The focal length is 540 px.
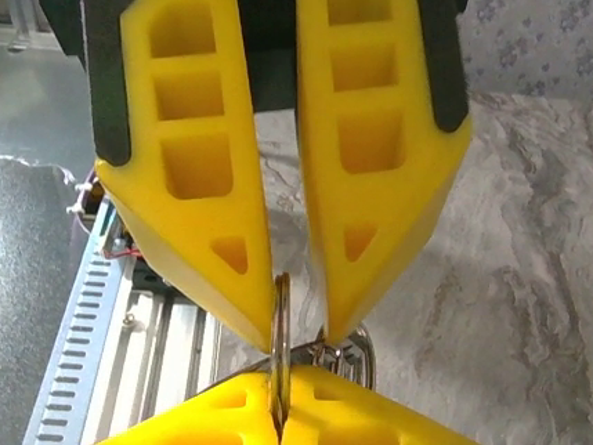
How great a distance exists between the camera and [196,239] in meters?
0.082

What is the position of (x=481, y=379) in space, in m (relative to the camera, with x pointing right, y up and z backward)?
(0.153, -0.129, -0.460)

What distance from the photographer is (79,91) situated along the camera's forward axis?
0.631 metres

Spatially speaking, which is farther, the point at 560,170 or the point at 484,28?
the point at 484,28

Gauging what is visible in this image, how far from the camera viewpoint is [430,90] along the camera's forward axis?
8.6 cm

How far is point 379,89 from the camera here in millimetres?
86

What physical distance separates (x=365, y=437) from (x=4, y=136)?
603 mm

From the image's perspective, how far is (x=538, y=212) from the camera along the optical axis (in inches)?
23.48

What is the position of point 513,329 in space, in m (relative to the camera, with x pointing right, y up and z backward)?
(0.193, -0.095, -0.495)

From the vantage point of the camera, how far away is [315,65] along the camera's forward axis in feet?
0.282

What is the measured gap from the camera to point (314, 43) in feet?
0.284

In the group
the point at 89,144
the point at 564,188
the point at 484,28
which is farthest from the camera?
the point at 484,28

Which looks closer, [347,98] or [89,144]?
[347,98]

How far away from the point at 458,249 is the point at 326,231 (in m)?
0.492

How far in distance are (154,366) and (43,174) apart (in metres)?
0.246

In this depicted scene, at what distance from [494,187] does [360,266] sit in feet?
1.882

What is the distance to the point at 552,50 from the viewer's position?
754 millimetres
